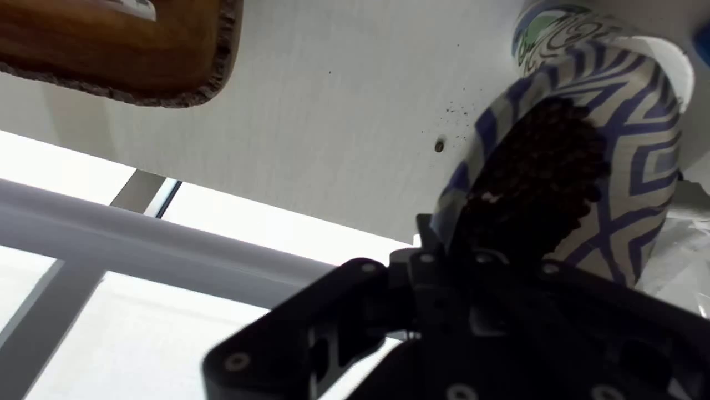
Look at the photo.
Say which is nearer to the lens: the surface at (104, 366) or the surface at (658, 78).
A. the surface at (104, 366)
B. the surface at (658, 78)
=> B. the surface at (658, 78)
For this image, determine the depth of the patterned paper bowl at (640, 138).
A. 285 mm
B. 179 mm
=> B. 179 mm
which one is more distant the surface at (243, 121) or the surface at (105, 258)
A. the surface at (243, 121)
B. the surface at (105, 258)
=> B. the surface at (105, 258)
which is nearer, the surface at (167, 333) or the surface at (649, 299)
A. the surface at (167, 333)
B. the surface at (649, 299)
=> B. the surface at (649, 299)
